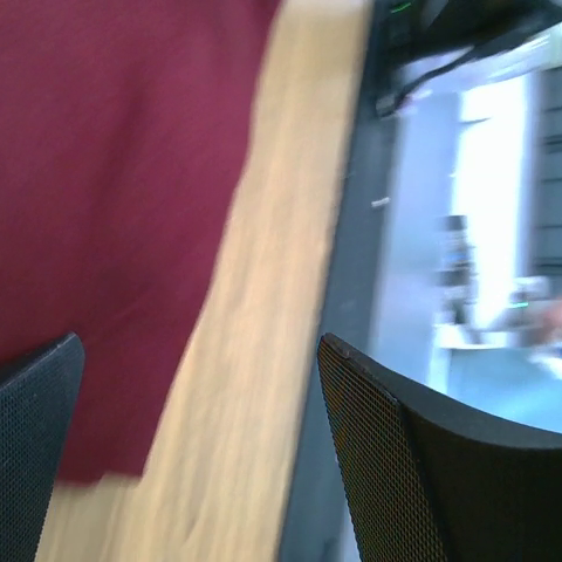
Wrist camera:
fingertips to the maroon cloth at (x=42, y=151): 7.6 cm
